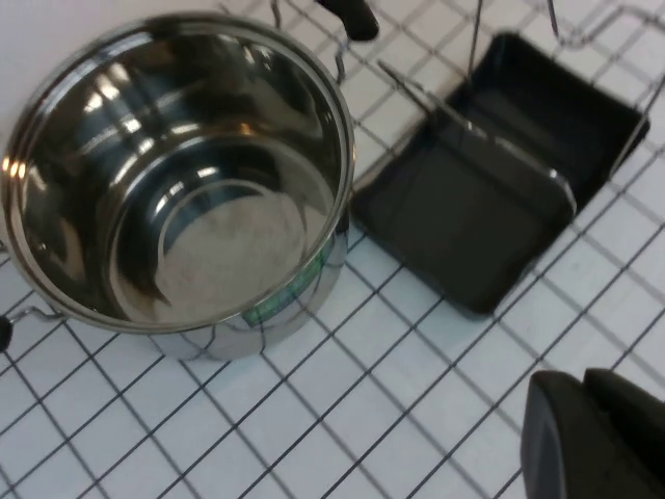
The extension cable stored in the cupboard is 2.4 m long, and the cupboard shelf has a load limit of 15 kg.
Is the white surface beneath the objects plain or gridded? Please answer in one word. Gridded
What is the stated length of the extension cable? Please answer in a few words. 2.4 m
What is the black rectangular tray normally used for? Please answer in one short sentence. It is normally used for holding or carrying items.
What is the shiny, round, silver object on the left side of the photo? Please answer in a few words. A metal cooking pot
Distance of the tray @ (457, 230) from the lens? 51.3 centimetres
